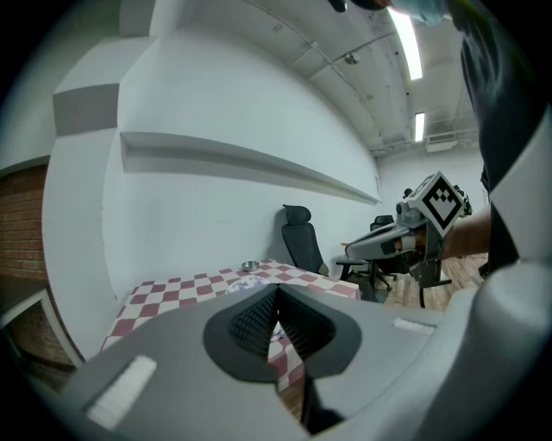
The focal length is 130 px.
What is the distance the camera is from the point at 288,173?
114.9 centimetres

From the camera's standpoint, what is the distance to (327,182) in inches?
59.68

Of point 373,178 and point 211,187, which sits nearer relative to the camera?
point 211,187

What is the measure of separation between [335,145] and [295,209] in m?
1.24

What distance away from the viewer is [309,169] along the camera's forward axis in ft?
3.63

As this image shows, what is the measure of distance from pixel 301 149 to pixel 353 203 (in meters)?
1.57

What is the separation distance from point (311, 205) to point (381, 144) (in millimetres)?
3634

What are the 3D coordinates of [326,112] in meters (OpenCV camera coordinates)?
(0.760, -1.600, 1.520)

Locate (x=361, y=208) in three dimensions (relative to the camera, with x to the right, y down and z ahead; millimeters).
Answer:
(1784, -256, 2381)

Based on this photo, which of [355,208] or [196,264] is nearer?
[196,264]

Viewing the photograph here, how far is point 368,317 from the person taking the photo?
0.162ft

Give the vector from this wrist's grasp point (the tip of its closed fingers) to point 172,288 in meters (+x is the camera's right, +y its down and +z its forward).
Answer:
(-0.455, 0.245, 0.337)

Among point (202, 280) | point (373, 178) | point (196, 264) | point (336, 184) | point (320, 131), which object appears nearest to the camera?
point (202, 280)

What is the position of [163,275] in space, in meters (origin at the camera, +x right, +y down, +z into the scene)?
(-0.595, 0.294, 0.539)

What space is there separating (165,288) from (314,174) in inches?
55.81

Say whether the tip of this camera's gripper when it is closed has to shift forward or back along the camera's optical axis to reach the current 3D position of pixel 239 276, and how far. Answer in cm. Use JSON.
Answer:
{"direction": "forward", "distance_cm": 50.9}

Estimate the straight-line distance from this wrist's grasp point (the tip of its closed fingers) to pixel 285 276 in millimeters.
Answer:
530

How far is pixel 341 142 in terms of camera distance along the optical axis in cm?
169.5

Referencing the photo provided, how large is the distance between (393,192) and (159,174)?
5.01 meters

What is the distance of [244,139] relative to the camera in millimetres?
709

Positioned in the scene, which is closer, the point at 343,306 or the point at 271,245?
the point at 343,306

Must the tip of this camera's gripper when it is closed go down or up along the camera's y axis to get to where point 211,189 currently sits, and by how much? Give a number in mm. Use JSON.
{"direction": "up", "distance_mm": 247}

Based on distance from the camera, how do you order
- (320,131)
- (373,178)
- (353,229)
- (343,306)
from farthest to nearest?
1. (373,178)
2. (353,229)
3. (320,131)
4. (343,306)

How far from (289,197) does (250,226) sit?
45.4 centimetres

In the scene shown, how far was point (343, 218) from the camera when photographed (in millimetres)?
1795

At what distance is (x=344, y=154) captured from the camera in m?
1.69

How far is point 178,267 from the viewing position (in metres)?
0.59
